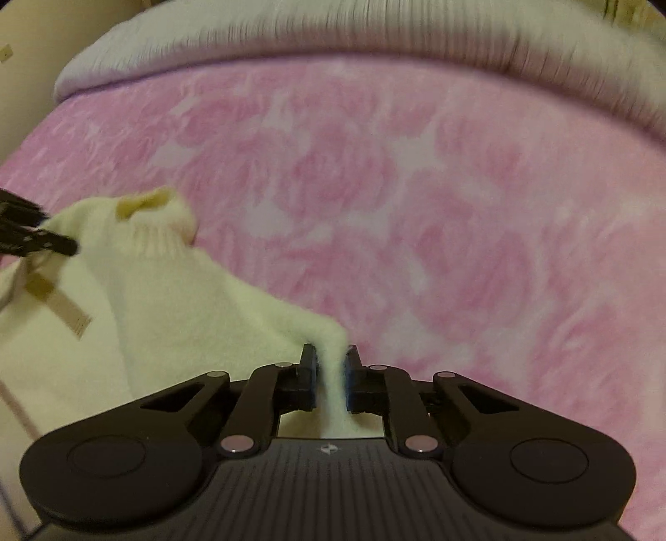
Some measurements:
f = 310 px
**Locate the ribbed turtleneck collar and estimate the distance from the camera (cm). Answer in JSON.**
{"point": [158, 233], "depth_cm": 22.5}

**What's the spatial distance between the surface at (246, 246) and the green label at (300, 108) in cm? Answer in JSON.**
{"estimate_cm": null}

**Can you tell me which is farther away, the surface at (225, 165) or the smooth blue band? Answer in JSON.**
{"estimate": null}

